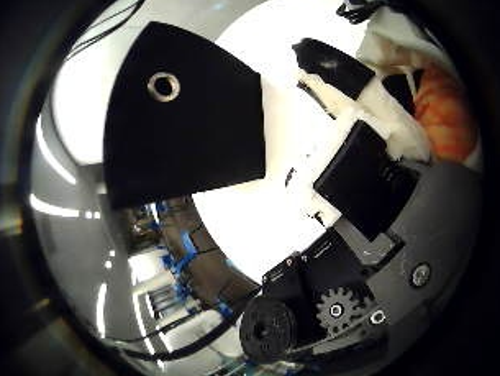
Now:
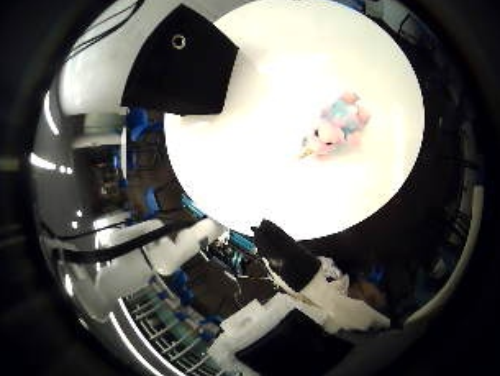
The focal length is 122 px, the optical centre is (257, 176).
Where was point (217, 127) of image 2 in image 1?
[262, 197]
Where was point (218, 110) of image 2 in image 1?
[261, 177]
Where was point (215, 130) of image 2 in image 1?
[261, 201]
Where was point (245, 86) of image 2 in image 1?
[293, 135]
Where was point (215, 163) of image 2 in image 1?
[269, 241]
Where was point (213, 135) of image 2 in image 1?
[260, 207]
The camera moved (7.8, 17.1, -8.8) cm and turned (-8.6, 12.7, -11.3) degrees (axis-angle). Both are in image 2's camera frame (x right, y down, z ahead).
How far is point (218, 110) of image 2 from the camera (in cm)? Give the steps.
Same point in image 1: (261, 177)
Lens distortion: too large to triangulate
Depth ≈ 36.4 cm
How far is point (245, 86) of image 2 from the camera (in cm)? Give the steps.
Same point in image 1: (293, 135)
Lens distortion: too large to triangulate
Depth ≈ 32.7 cm
